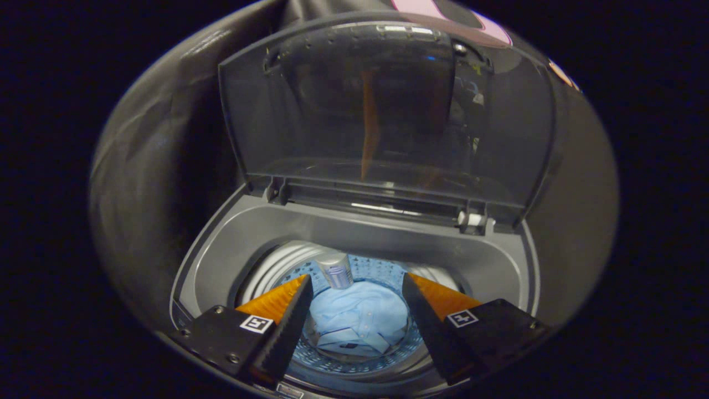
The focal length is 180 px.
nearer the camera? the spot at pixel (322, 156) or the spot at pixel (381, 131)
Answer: spot at pixel (381, 131)
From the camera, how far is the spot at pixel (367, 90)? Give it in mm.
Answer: 132
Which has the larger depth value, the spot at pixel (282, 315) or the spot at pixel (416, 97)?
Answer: spot at pixel (416, 97)
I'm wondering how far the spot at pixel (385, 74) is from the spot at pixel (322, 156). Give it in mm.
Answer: 122
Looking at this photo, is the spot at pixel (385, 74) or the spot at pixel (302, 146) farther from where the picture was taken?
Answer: spot at pixel (302, 146)
